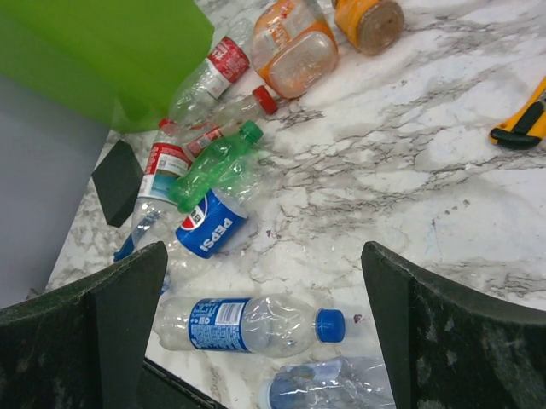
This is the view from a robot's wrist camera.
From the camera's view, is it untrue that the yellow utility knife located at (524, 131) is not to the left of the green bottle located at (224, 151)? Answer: No
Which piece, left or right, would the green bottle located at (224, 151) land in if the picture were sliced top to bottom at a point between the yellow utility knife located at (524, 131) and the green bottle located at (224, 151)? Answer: Left
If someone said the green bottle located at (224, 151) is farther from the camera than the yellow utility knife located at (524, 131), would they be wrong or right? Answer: Right
